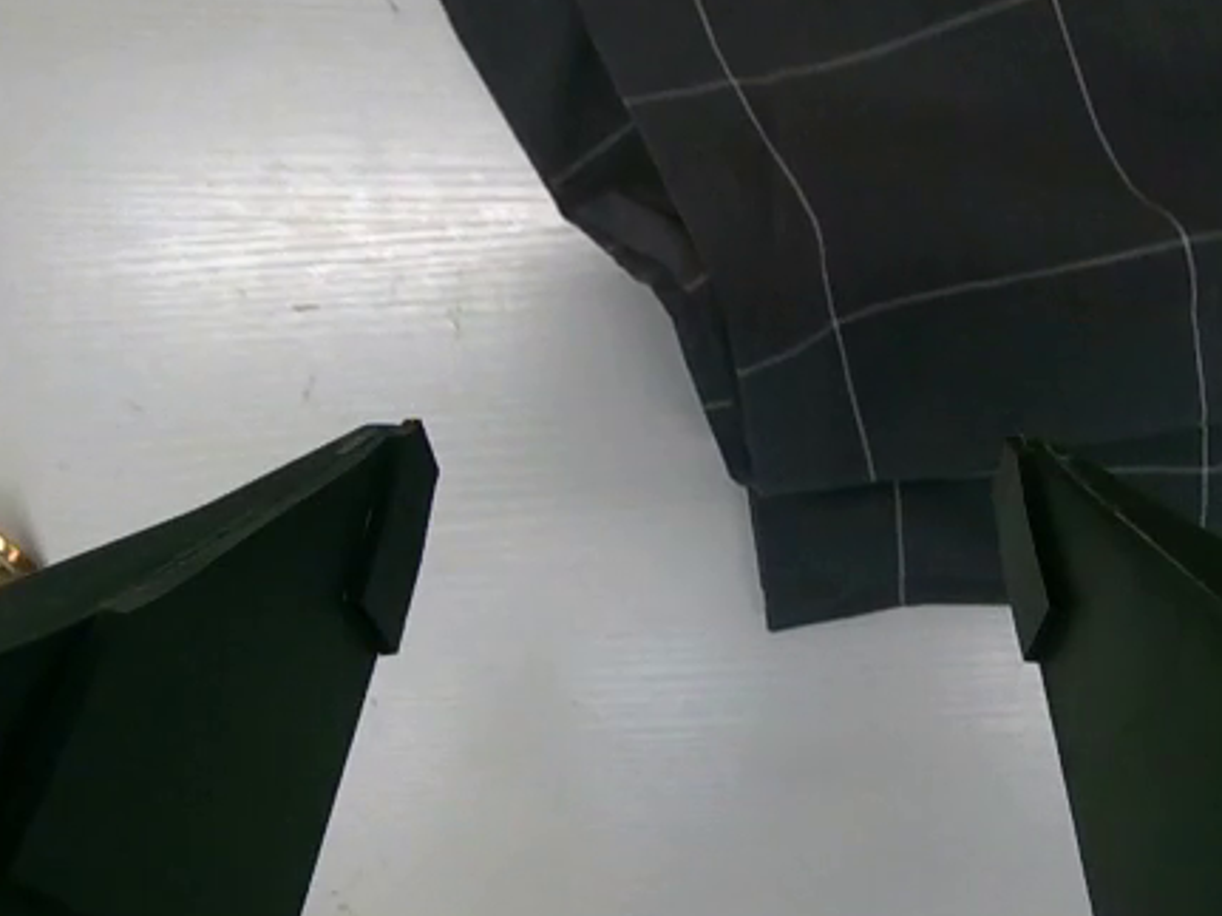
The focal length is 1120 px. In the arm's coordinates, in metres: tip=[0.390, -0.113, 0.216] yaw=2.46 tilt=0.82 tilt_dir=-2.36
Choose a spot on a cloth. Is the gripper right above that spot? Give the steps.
Cloth: pixel (956, 9)
Where the gripper would land: (665, 339)
Offset right in the image: about 0.086 m
Offset up in the image: about 0.099 m
Image right, in the arm's axes = (cos(yaw), sin(yaw)) = (cos(2.46), sin(2.46)) = (-0.777, 0.630)
Image up, in the arm's axes = (-sin(yaw), cos(yaw)) = (-0.630, -0.777)
Move = offset right * image right + offset up * image up = 0.086 * (-0.777, 0.630) + 0.099 * (-0.630, -0.777) = (-0.129, -0.023) m
Goal = tip + move = (0.390, -0.113) + (-0.129, -0.023) = (0.261, -0.136) m
Distance to move = sqrt((-0.129)^2 + (-0.023)^2) = 0.131 m
Lined up (within 0.02 m)? 0.131 >= 0.02, so no
